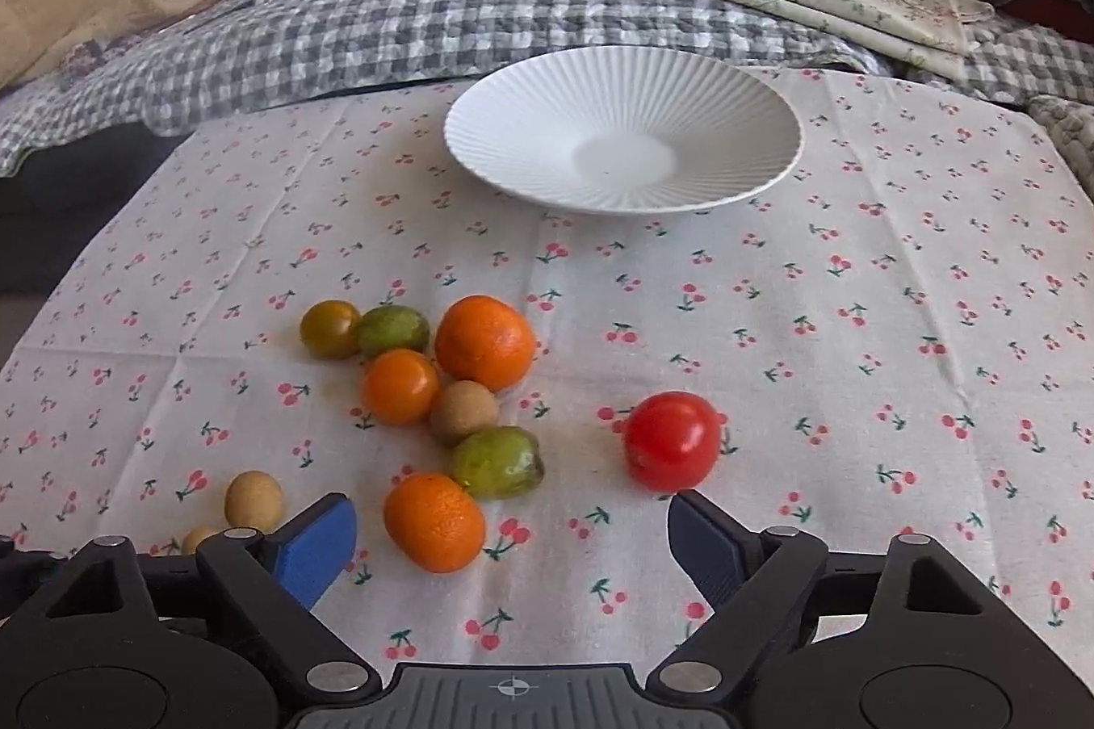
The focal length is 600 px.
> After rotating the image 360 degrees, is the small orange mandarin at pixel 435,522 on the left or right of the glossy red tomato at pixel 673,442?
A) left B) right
A
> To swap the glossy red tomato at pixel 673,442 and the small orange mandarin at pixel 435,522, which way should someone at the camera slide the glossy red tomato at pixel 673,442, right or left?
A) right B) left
B
